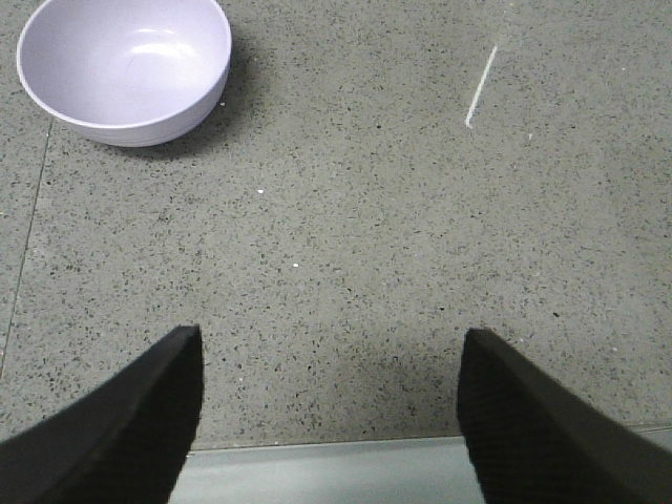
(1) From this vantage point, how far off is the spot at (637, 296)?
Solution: roughly 34.4 cm
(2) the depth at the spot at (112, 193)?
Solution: roughly 35.5 cm
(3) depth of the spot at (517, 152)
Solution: roughly 38.7 cm
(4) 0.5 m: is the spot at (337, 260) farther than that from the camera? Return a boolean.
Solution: false
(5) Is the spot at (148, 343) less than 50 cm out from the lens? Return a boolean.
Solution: true
